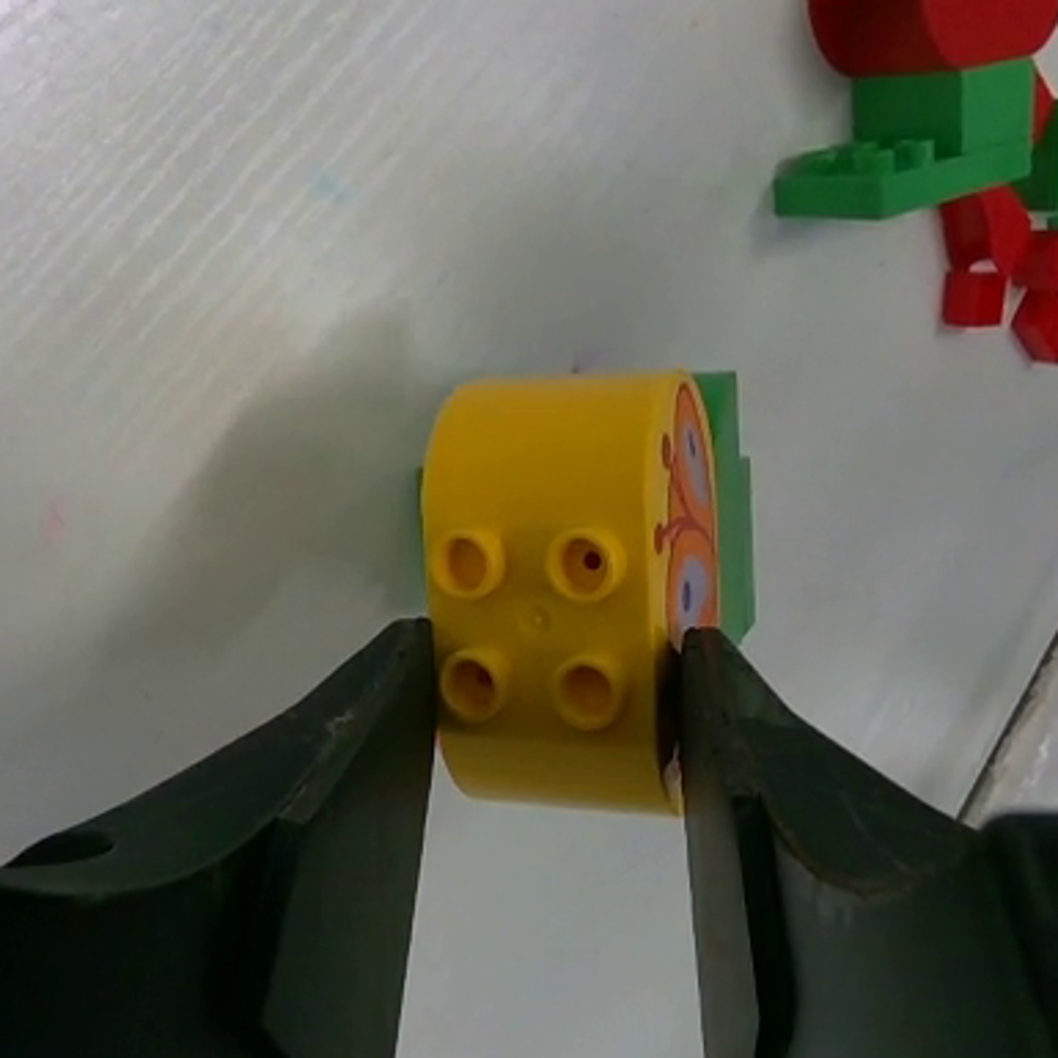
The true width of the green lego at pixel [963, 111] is 1.8 cm.
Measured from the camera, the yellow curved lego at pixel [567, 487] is 13.6 cm away.
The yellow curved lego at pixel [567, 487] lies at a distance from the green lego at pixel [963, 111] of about 16.8 cm.
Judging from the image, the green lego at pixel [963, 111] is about 4.3 cm long.
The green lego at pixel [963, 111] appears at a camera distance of 24.6 cm.
